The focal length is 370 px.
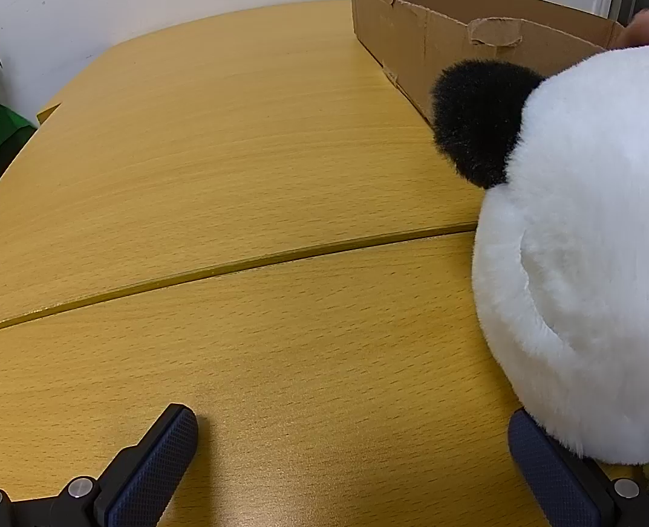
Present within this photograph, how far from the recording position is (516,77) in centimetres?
9.1

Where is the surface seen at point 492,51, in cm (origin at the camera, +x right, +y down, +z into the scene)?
(8.2, -11.1, 15.4)

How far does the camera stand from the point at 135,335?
146 mm

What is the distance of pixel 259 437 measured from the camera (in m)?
0.12

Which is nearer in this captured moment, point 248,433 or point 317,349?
point 248,433

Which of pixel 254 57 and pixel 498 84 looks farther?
pixel 254 57

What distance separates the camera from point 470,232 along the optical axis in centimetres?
17.4

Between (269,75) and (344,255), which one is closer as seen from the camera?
(344,255)

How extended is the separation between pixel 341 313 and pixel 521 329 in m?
0.07

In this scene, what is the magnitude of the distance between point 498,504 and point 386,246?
11.8 cm

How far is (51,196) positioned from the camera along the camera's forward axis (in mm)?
229

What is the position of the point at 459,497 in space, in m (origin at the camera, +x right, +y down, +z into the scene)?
(0.042, 0.075, 0.097)

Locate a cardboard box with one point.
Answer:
(456, 28)

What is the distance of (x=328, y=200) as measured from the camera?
0.19m

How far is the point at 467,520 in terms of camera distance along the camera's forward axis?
9.1cm

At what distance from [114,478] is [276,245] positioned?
0.12m

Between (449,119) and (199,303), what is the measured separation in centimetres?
12.1

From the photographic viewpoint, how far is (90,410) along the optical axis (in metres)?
0.12
